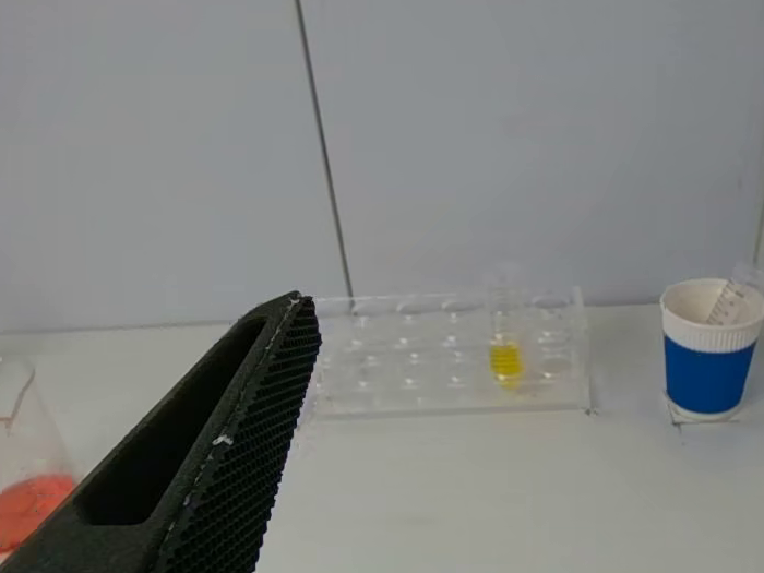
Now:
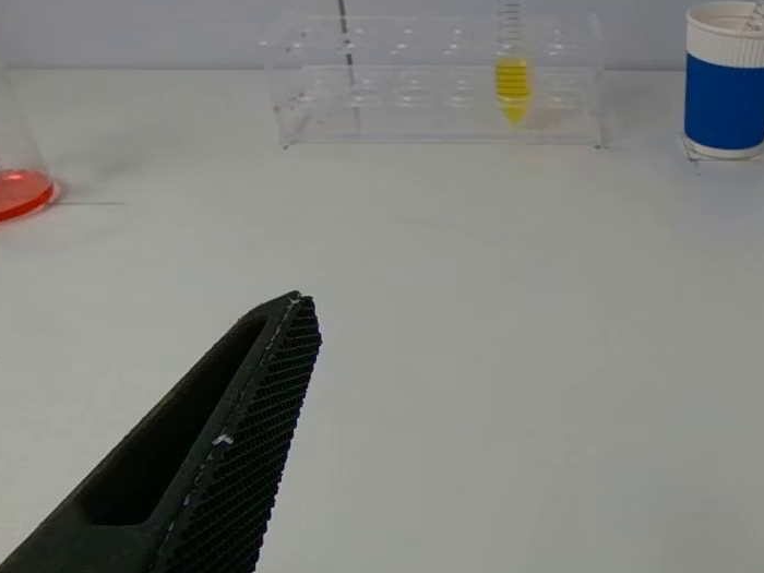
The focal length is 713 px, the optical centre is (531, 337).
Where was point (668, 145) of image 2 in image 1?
[653, 407]
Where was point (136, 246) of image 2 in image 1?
hidden
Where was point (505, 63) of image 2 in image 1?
[499, 350]
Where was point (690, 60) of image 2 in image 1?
[667, 341]
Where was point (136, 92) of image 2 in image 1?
[158, 358]
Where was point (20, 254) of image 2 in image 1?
out of view
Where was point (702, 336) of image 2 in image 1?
out of view
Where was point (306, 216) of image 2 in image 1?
[320, 519]
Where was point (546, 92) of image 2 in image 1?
[537, 368]
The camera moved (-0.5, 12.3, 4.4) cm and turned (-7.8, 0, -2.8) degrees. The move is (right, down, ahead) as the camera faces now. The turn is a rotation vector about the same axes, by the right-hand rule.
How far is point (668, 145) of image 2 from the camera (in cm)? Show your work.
In image 1: (653, 407)
Lens distortion: small
Without the rotation = (653, 407) rotated by (7.8, 0, 2.8) degrees = (651, 316)
Parallax in y = 316 − 145 = 171 px
Pixels from centre = 316 − 337 = -21 px
Depth = (focal length × move down − pixels from centre × move ahead) / parallax = (713 × 12.3 − (-21) × 4.4) / 171 = (8769.9 − (-92.4)) / 171 = 8862.3 / 171 = 51.8 cm
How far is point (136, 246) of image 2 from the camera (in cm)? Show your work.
In image 1: hidden, so can't triangulate
Estimated depth ≈ 41.0 cm
